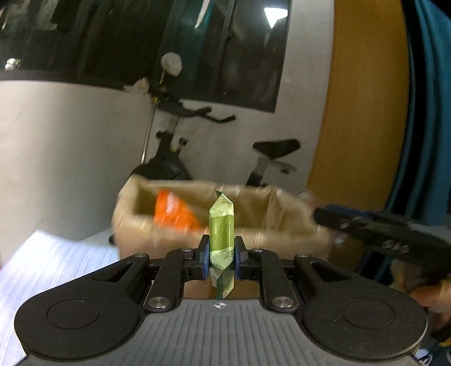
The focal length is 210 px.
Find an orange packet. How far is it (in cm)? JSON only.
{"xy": [172, 212], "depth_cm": 28.7}
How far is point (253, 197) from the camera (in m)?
0.435
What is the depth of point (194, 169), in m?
1.472
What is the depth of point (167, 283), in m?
0.071
